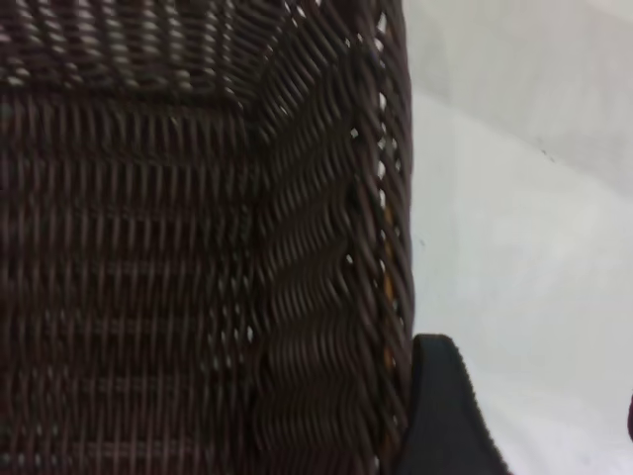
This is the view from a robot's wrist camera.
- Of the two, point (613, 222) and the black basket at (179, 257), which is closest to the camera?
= black basket at (179, 257)
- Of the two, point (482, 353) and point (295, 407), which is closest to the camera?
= point (295, 407)
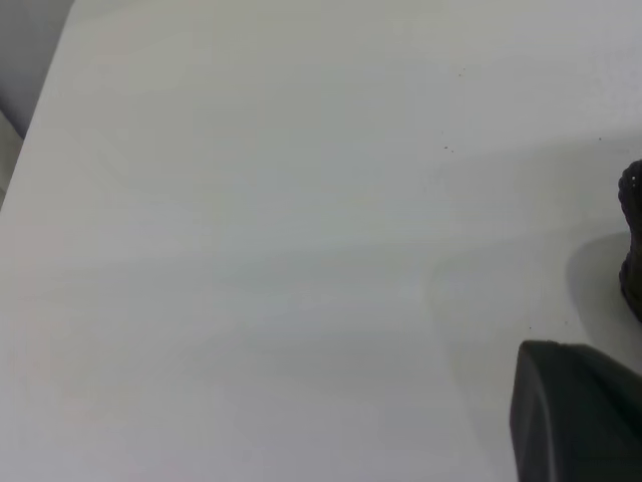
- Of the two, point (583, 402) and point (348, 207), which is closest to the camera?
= point (583, 402)
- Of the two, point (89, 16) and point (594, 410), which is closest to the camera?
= point (594, 410)
